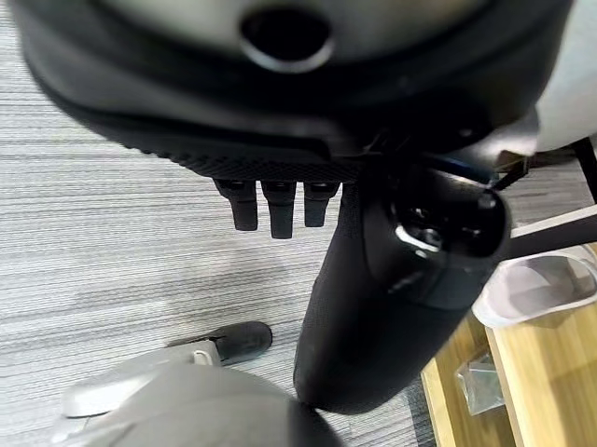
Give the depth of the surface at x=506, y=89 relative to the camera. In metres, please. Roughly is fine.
About 0.05 metres.

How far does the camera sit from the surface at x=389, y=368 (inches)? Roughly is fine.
I'd estimate 3 inches.

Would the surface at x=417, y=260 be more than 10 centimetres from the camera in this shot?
Nope.

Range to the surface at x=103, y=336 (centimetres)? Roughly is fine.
46 centimetres from the camera.

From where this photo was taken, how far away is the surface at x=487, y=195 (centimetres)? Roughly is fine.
The camera is 6 centimetres from the surface at x=487, y=195.

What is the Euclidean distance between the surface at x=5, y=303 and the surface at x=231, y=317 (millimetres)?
They're about 344 millimetres apart.

